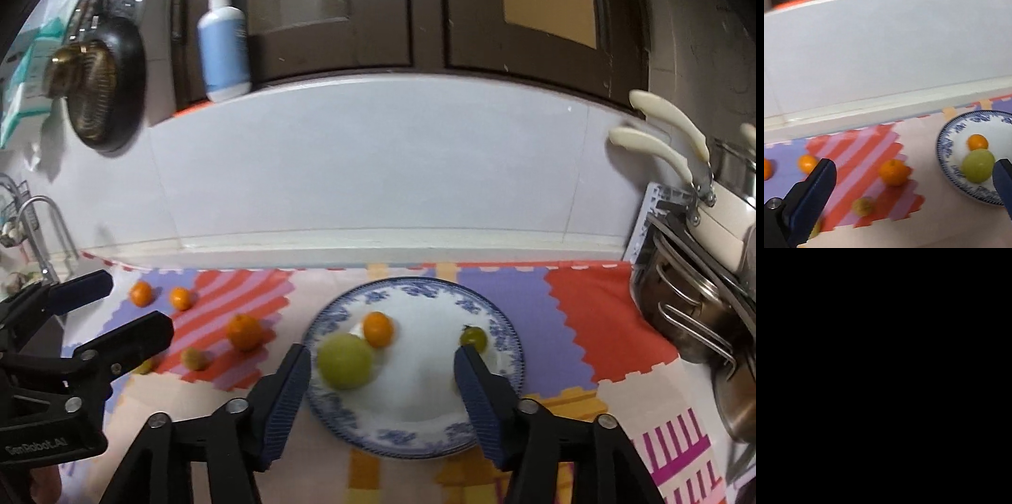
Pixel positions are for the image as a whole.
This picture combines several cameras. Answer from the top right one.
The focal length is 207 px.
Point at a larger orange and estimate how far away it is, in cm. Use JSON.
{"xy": [894, 172], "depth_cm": 26.9}
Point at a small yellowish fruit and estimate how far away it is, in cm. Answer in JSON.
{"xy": [864, 206], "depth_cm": 23.1}
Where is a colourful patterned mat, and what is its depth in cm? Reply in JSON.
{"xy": [863, 144], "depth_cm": 35.3}
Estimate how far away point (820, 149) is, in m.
0.339
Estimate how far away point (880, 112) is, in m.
0.374
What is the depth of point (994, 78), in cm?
43.7
